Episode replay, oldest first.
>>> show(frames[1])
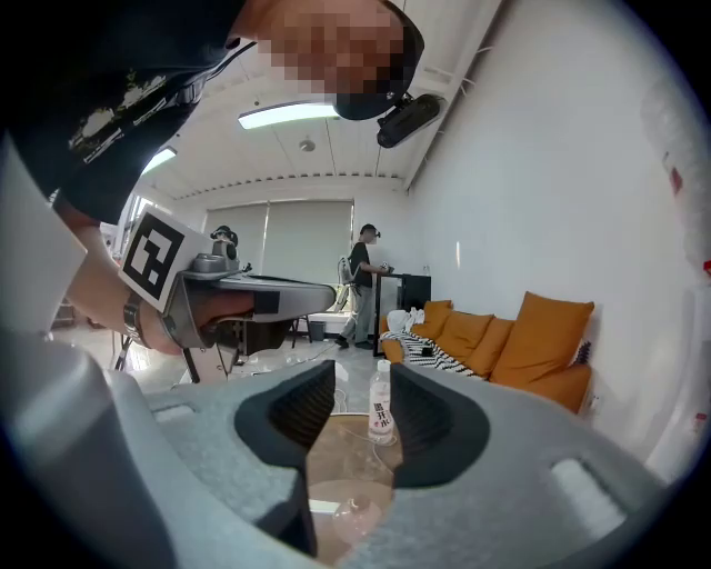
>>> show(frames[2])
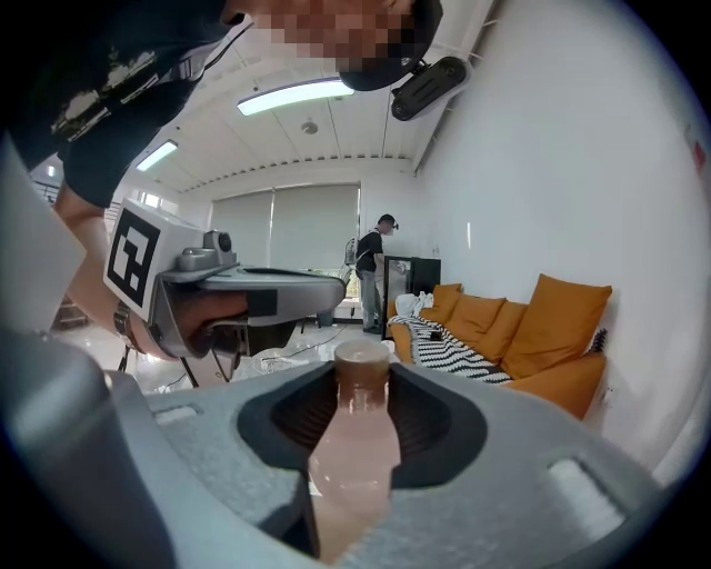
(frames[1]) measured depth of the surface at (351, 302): 2.92 metres
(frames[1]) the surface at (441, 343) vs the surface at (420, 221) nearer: the surface at (441, 343)
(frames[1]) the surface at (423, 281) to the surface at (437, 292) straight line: 0.27 metres
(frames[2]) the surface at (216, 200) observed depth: 3.12 metres
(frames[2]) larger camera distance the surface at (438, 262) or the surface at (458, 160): the surface at (438, 262)
